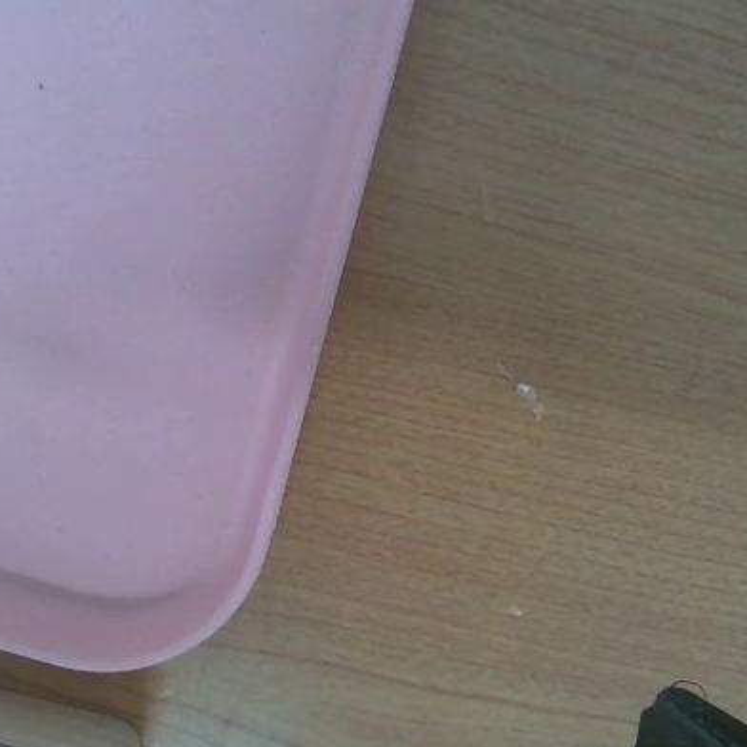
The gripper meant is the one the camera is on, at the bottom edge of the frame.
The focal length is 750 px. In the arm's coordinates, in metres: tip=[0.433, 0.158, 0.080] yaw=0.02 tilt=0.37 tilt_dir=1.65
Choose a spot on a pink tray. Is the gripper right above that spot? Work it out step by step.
Pink tray: at (4, 256)
Spot straight below the gripper: (293, 589)
Offset right in the picture ≈ -0.060 m
Offset up in the picture ≈ 0.071 m
Picture right, in the arm's axes = (cos(yaw), sin(yaw)) = (cos(0.02), sin(0.02)) = (1.000, 0.020)
Picture up, in the arm's axes = (-sin(yaw), cos(yaw)) = (-0.020, 1.000)
Move = offset right × picture right + offset up × picture up = -0.060 × (1.000, 0.020) + 0.071 × (-0.020, 1.000) = (-0.061, 0.070) m
New position = tip + move = (0.433, 0.158) + (-0.061, 0.070) = (0.372, 0.228) m
Distance to move = √((-0.061)² + 0.070²) = 0.093 m
Lined up (within 0.02 m)? 0.093 ≥ 0.02, so no
